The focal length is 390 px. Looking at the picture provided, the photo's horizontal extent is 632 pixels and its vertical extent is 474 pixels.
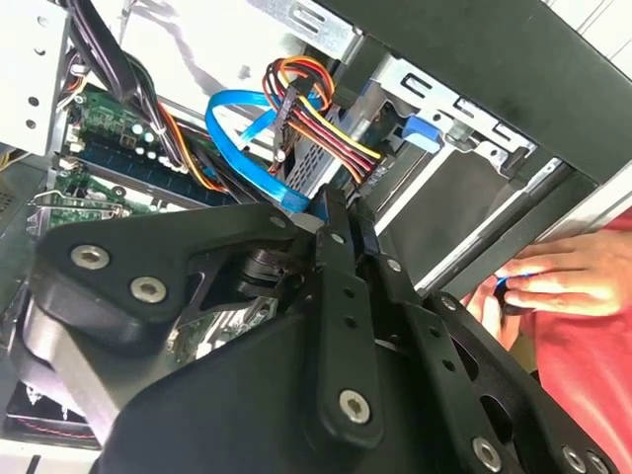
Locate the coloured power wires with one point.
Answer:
[326, 133]

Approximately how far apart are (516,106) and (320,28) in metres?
0.081

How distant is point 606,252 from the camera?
1.372 ft

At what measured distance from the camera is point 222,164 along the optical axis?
283 mm

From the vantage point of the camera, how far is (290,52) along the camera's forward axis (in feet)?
0.972

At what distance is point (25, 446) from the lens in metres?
0.316

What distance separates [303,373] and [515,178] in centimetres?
14.9

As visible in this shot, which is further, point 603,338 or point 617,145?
point 603,338

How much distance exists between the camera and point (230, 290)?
0.358ft

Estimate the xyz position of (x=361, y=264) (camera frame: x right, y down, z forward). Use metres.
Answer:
(0.016, 0.010, 0.136)

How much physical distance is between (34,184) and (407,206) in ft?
1.007

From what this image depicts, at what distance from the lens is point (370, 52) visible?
0.447 ft

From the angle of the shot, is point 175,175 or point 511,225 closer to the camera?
point 511,225

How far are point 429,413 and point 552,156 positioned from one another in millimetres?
144

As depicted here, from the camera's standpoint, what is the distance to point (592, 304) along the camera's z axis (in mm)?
412

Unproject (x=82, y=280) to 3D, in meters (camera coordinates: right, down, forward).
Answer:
(-0.039, 0.008, 0.066)

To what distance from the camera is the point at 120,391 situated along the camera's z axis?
0.064 meters

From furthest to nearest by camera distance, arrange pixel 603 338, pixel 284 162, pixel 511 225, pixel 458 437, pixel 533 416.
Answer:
pixel 603 338 > pixel 284 162 > pixel 511 225 > pixel 533 416 > pixel 458 437
